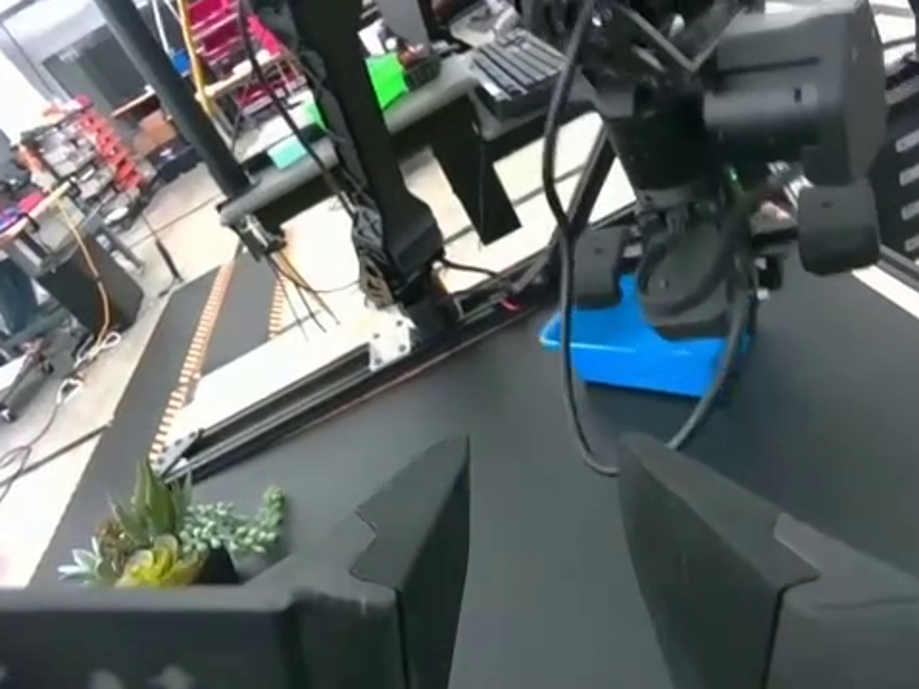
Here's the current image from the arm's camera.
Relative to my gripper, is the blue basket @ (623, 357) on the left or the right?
Right
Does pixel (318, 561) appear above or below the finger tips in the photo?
Below
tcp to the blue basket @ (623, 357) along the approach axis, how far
13.8 inches
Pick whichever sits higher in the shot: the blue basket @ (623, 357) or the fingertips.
The blue basket @ (623, 357)
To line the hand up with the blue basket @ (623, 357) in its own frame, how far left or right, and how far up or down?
3.6 inches to the right, then 4.4 inches down
